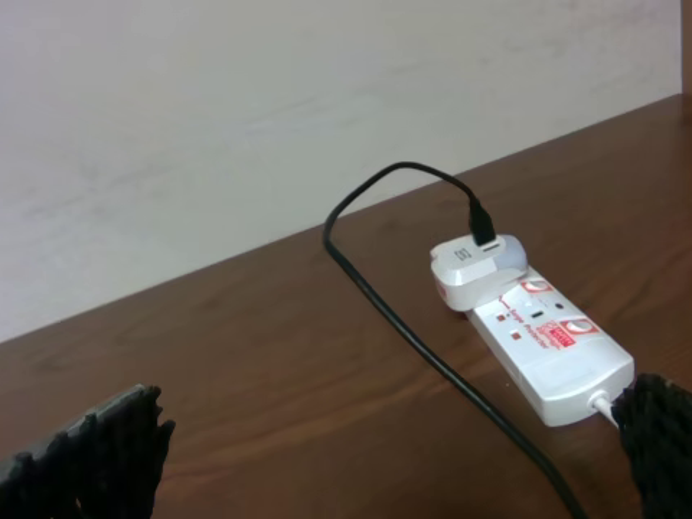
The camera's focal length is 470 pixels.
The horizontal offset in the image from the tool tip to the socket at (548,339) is 108 millimetres right.
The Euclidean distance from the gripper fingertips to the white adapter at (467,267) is 259 millimetres.
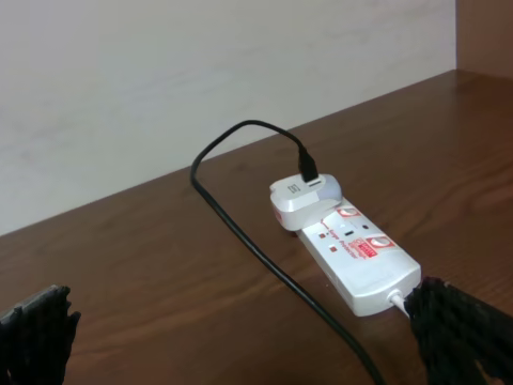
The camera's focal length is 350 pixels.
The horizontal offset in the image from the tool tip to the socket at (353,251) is 105 millimetres right.
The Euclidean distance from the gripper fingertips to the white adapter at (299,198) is 260 millimetres.
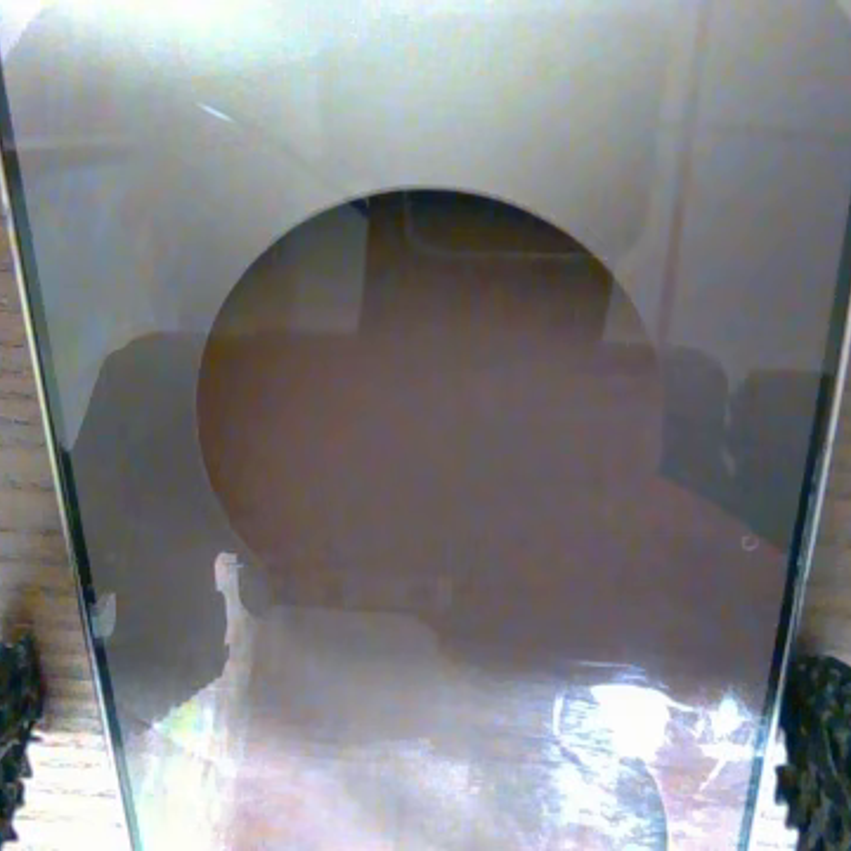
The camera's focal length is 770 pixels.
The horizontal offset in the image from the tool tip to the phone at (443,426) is 3 millimetres right.
